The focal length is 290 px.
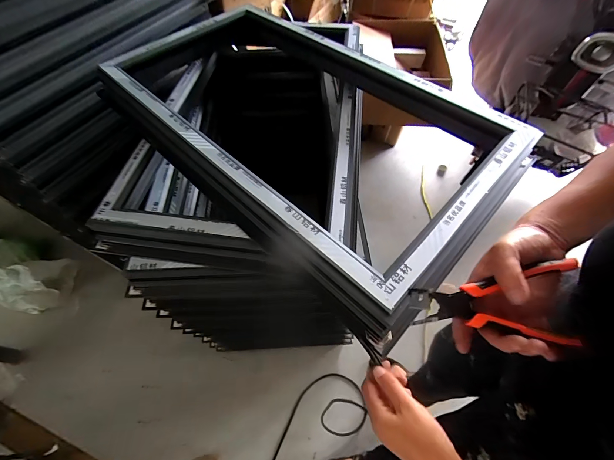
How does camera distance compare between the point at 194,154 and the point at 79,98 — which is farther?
the point at 79,98

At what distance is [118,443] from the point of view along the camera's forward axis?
102.8 cm

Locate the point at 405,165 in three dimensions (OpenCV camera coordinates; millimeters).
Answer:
(604, -398, 1785)

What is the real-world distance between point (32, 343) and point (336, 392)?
1.285 m

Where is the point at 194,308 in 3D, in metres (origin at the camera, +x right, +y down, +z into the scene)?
(-0.279, 0.194, 0.699)

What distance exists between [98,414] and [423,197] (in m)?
1.819

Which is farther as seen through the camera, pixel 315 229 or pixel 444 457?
pixel 315 229

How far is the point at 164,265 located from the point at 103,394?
36.60 inches

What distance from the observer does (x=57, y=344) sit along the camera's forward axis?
1.186 m

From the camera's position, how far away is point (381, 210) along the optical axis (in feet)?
5.512

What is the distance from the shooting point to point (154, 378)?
116.3 cm

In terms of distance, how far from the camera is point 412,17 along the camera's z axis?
5.744ft

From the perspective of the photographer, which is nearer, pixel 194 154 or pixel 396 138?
pixel 194 154

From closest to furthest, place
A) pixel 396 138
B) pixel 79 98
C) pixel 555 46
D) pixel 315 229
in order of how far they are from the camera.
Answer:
pixel 315 229, pixel 79 98, pixel 555 46, pixel 396 138

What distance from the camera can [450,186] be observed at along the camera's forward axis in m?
1.704

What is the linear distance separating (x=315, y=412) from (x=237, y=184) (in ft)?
3.345

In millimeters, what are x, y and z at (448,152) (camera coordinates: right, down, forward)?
(864, -475, 1781)

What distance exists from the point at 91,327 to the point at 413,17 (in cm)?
241.2

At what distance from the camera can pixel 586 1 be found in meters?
1.056

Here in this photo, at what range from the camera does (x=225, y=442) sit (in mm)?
1050

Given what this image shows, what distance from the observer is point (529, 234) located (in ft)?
1.032

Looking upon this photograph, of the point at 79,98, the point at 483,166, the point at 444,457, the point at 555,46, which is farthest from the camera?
the point at 555,46

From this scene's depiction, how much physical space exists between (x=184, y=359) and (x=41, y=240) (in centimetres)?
89.3
